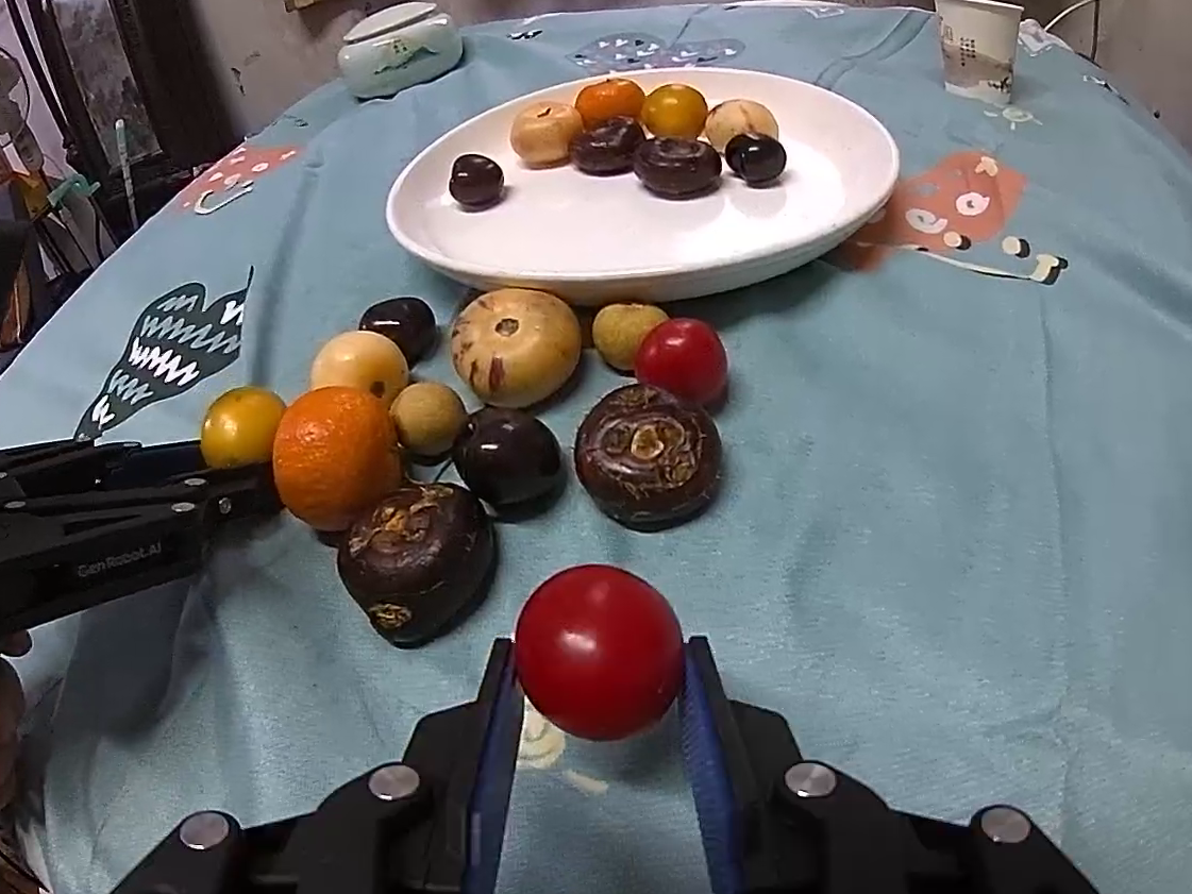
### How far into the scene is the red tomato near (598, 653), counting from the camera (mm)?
106 mm

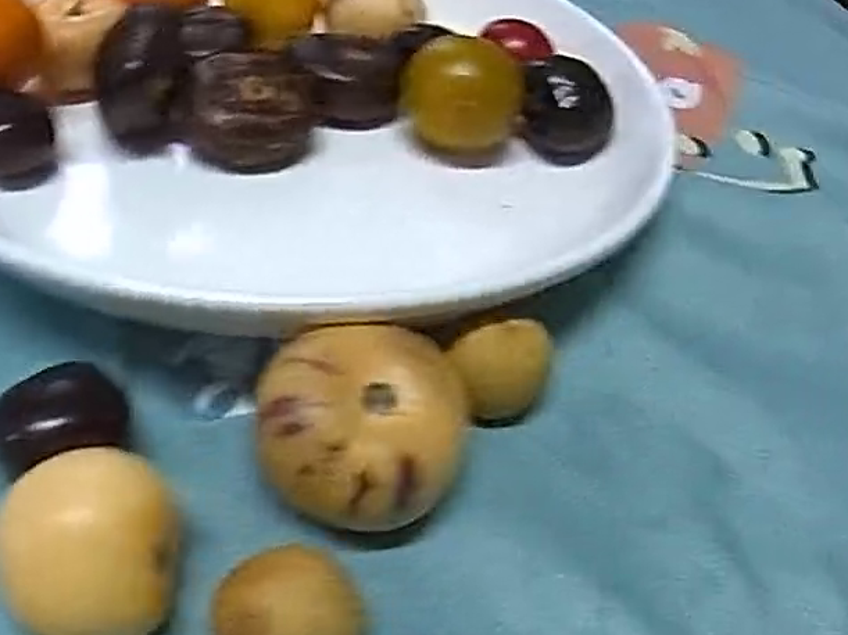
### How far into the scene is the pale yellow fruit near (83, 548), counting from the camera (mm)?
149 mm

